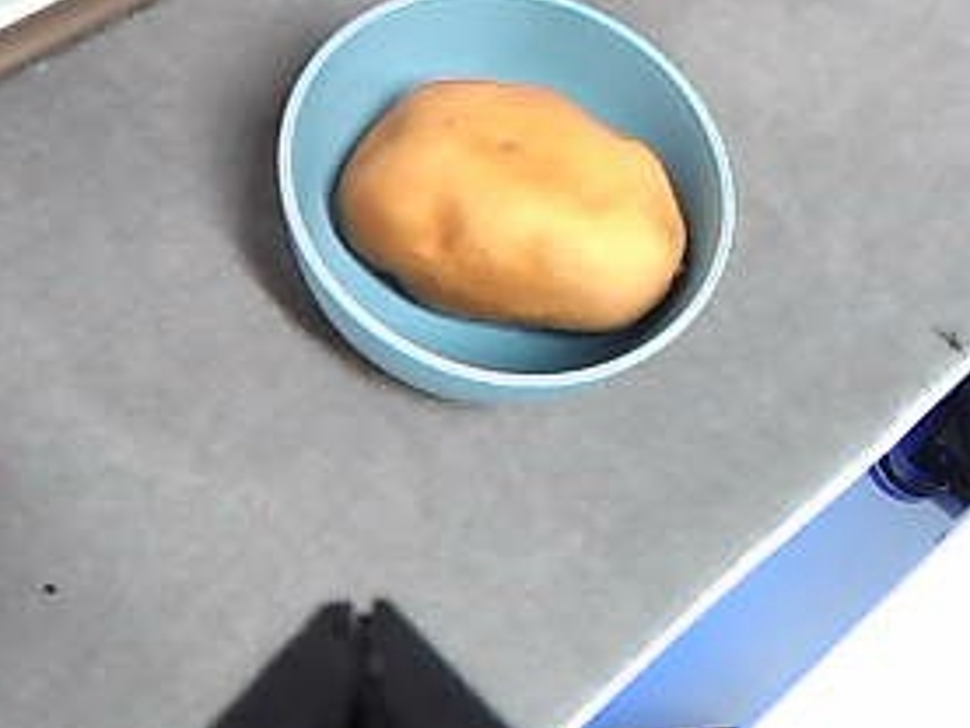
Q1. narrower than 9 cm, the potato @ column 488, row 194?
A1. Yes.

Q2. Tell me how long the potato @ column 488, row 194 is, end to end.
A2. 9.2 cm.

